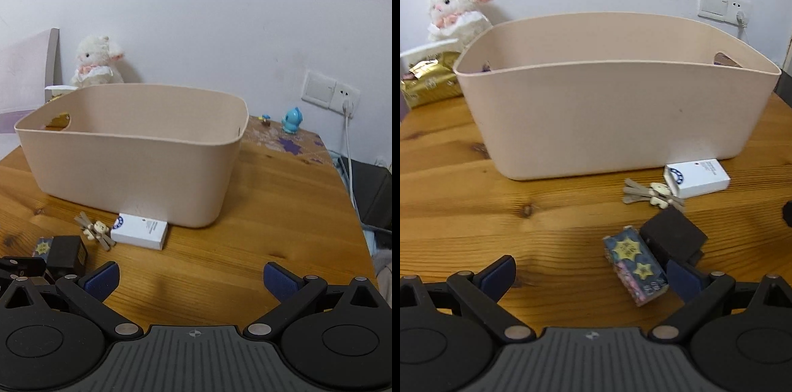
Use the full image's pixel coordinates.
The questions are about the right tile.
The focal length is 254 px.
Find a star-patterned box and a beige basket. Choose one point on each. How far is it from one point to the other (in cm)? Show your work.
Star-patterned box: pixel (636, 265), depth ≈ 16.4 cm
Beige basket: pixel (612, 113), depth ≈ 17.6 cm
Difference in the image plane ≈ 10.7 cm
Depth difference = 17.6 - 16.4 = 1.2 cm
Straight-line distance = √(difference in the image plane² + depth difference²) = √(10.7² + 1.2²) = 10.8 cm
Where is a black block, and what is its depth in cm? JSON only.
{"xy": [673, 236], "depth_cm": 16.6}
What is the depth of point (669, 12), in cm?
49.8
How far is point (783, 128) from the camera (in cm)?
31.9
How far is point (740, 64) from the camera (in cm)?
23.5
